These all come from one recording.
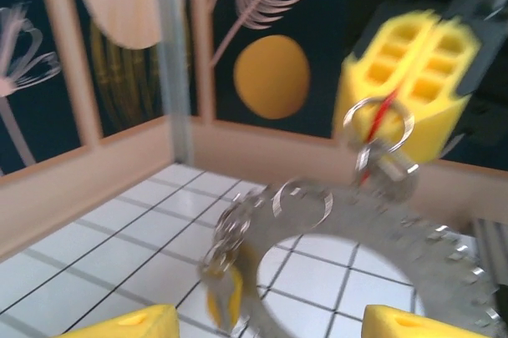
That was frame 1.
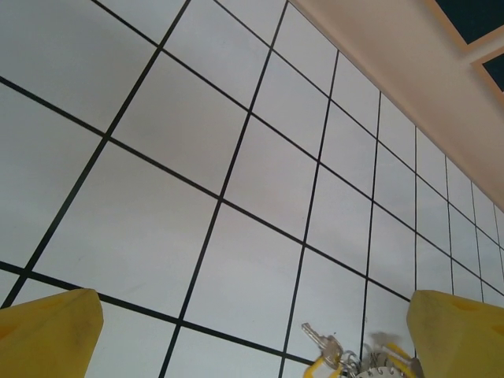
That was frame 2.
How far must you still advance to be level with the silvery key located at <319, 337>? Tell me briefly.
12.8 cm or so.
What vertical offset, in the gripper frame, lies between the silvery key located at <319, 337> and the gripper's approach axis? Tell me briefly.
Approximately 17.7 cm down.
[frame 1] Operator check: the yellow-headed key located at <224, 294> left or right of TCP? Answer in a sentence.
I'm going with left.
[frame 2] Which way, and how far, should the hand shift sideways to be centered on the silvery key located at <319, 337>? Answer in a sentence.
It's 6.2 cm right.
